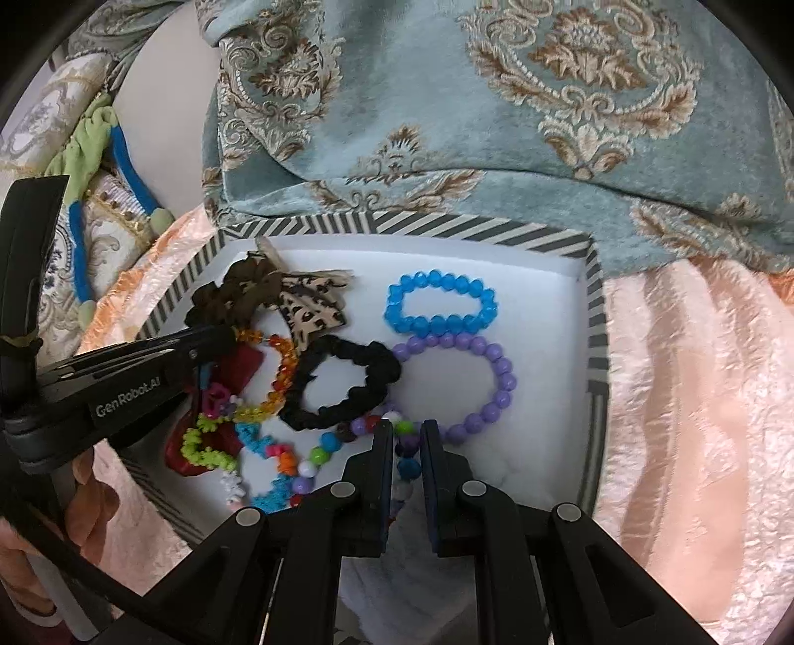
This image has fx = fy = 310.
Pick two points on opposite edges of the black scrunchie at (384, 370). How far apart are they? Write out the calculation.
Physical size ≈ 4.9 cm
Edge pixels: (326, 427), (358, 344)
Size in pixels = √((358 - 326)² + (427 - 344)²) = 89 px
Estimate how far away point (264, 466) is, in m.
0.148
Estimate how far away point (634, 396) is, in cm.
12.2
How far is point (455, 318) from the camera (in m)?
0.165
